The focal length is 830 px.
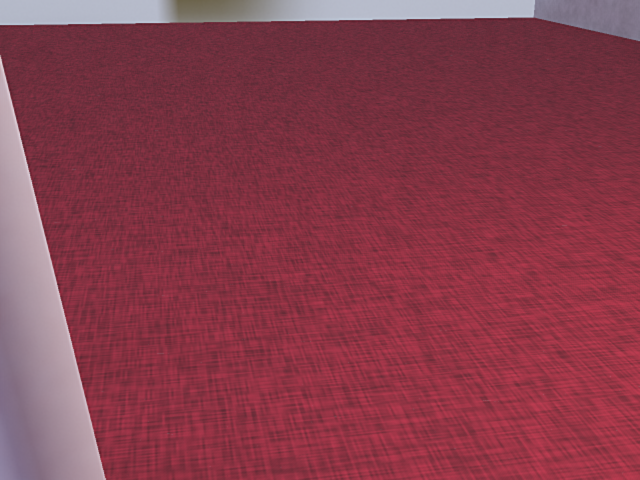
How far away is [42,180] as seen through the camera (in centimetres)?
171.8

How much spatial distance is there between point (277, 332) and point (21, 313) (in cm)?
73.7

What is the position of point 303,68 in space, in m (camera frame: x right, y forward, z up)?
(-0.063, 3.150, 0.651)

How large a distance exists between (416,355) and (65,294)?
512 millimetres

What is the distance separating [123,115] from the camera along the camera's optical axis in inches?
91.74

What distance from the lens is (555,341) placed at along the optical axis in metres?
1.049

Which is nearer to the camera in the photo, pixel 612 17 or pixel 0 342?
pixel 0 342

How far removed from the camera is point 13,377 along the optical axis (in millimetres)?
343

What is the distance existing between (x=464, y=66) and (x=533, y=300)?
219.8 centimetres

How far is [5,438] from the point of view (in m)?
0.347

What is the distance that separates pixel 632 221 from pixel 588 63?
1.998m

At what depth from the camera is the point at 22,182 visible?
13.46 inches

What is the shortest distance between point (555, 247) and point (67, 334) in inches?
43.71

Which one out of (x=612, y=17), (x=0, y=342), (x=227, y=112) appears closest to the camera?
(x=0, y=342)

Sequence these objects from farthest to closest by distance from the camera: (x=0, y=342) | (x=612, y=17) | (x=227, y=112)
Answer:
(x=612, y=17)
(x=227, y=112)
(x=0, y=342)

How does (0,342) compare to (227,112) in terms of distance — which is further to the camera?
(227,112)

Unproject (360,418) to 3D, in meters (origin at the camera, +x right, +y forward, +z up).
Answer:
(0.043, 0.881, -0.190)

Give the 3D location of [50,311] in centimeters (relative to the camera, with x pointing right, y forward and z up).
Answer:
(-11.6, 35.6, -3.1)

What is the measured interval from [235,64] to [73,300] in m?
2.217

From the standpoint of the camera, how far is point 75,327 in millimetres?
1081

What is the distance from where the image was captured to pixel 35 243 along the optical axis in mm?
348

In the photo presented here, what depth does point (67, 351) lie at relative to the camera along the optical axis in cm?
36.7

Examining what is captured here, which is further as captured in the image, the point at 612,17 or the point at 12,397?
the point at 612,17
